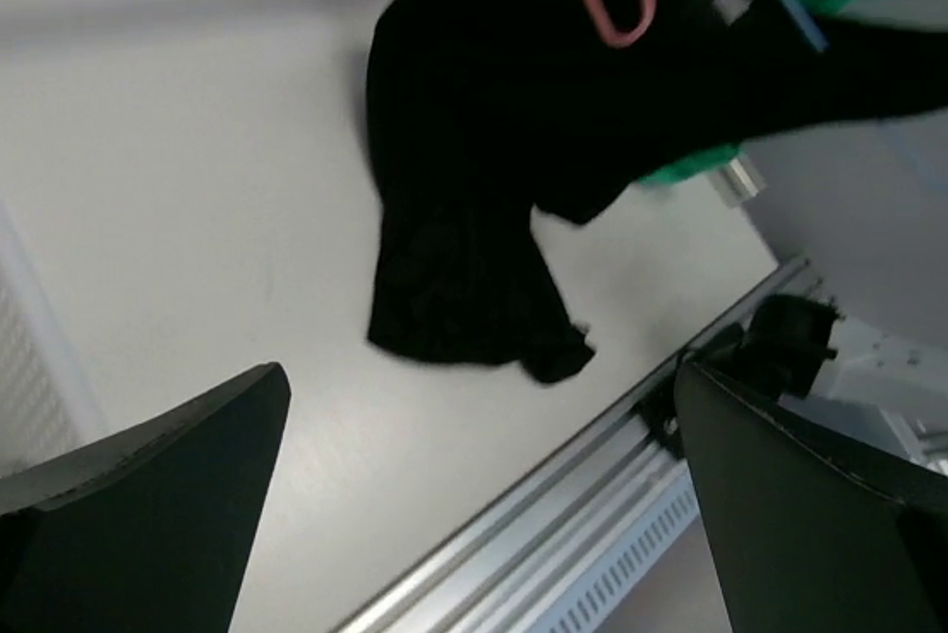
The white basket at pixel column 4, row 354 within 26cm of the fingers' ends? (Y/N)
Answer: N
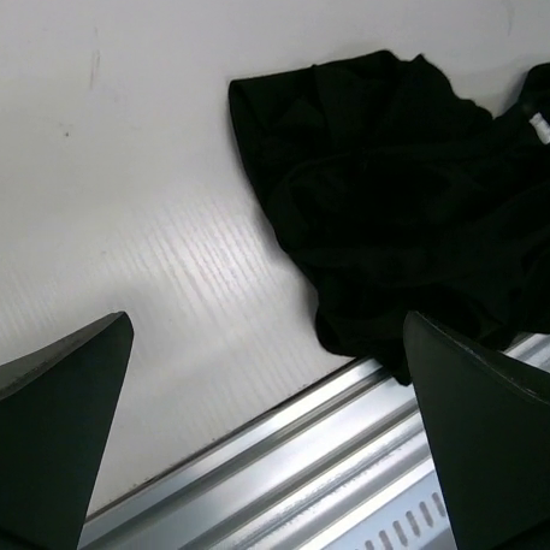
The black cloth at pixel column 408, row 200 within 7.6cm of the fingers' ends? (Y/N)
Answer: N
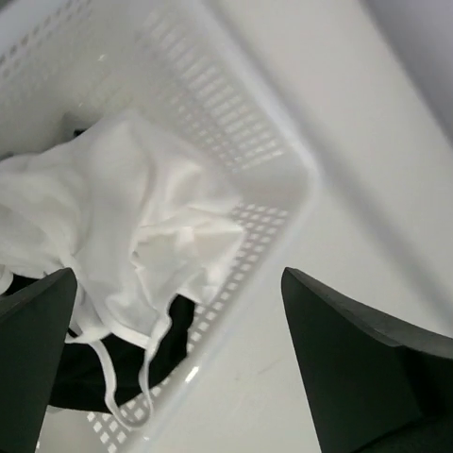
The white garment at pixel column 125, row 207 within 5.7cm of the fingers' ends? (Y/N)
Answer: N
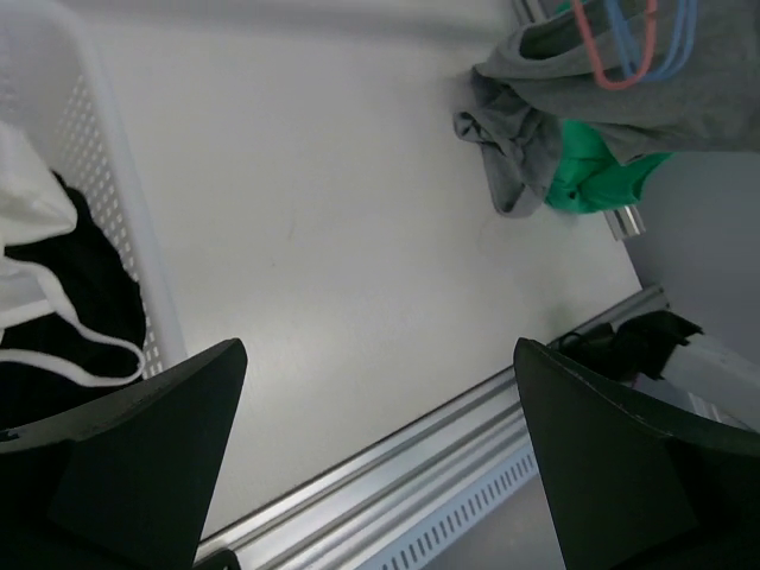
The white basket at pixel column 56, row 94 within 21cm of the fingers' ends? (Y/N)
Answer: N
